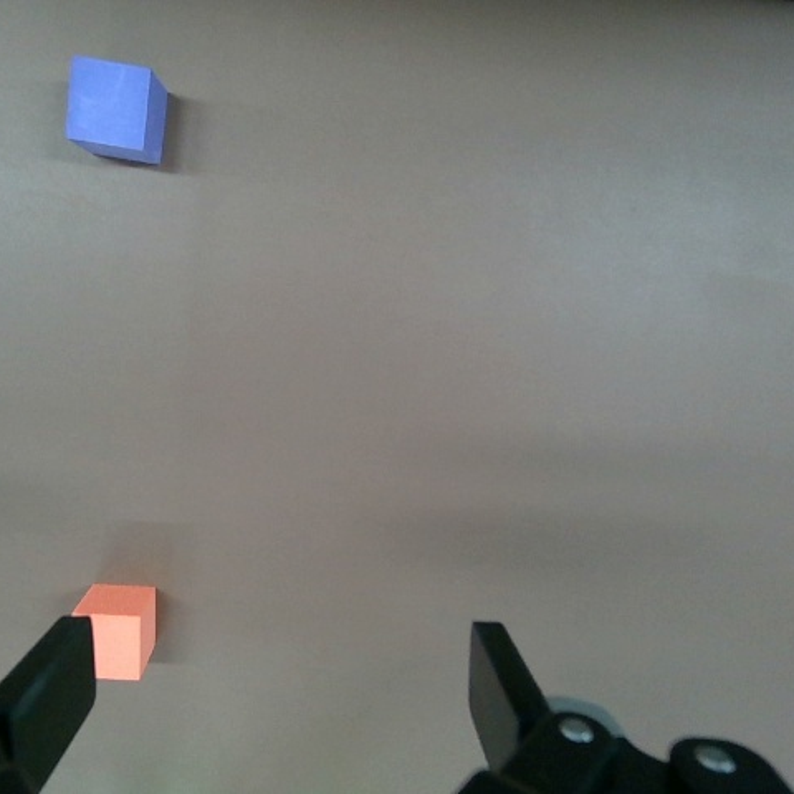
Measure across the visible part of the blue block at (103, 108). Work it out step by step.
True size ≈ 7.4 cm
Edge pixels: (68, 104), (165, 116)
Size in the image = √((165 − 68)² + (116 − 104)²) = 98 px
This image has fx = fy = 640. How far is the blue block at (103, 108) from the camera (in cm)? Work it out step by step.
Depth = focal length × true size ÷ size in the image = 640 × 7.4 ÷ 98 = 48.3 cm
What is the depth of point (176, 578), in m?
0.62
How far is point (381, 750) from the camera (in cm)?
66.7
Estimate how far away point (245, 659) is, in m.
0.64
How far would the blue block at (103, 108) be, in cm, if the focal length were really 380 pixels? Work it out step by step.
Depth = focal length × true size ÷ size in the image = 380 × 7.4 ÷ 98 = 28.7 cm
